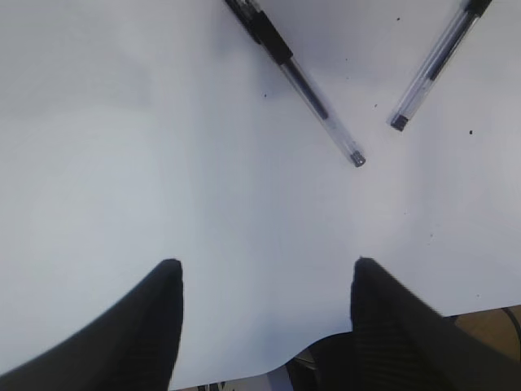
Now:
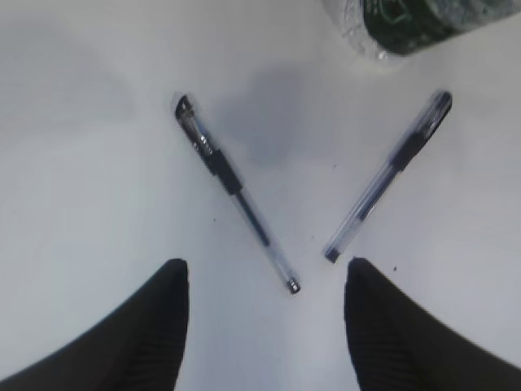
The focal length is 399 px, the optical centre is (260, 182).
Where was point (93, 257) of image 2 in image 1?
[148, 145]
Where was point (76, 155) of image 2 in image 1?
[111, 36]
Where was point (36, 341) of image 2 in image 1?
[110, 229]
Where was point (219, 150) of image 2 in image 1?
[262, 12]
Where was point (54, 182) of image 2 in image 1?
[94, 68]
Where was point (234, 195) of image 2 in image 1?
[284, 65]
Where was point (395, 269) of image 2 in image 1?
[471, 133]
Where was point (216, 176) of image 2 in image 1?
[262, 45]
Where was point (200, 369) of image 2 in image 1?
[269, 246]
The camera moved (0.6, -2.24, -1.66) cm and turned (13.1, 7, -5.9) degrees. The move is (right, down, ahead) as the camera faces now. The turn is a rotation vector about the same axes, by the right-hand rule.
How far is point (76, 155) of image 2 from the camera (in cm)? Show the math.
Match in image 1: (111, 36)
Lens distortion: small
Without the rotation = (111, 36) rotated by (-13.1, -7, 5.9) degrees = (75, 112)
Parallax in y = 112 − 155 = -43 px
Pixels from centre = 112 − 182 = -70 px
Depth = (focal length × move down − pixels from centre × move ahead) ÷ parallax = (399 × (-2.24) − (-70) × (-1.66)) ÷ (-43) = (-893.76 − 116.2) ÷ (-43) = -1009.96 ÷ (-43) = 23.5 cm
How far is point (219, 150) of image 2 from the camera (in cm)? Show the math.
Match in image 1: (262, 12)
Lens distortion: small
Without the rotation = (262, 12) rotated by (-13.1, -7, 5.9) degrees = (226, 110)
Parallax in y = 110 − 150 = -40 px
Pixels from centre = 110 − 182 = -72 px
Depth = (focal length × move down − pixels from centre × move ahead) ÷ parallax = (399 × (-2.24) − (-72) × (-1.66)) ÷ (-40) = (-893.76 − 119.52) ÷ (-40) = -1013.28 ÷ (-40) = 25.3 cm
